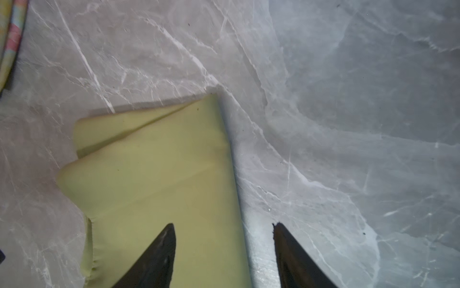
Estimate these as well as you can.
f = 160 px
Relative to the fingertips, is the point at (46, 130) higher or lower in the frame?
higher

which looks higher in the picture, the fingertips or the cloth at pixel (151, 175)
the cloth at pixel (151, 175)

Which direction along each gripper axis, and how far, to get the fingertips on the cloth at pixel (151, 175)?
left 87 mm; down 29 mm; forward 87 mm

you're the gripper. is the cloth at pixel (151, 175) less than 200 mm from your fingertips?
yes

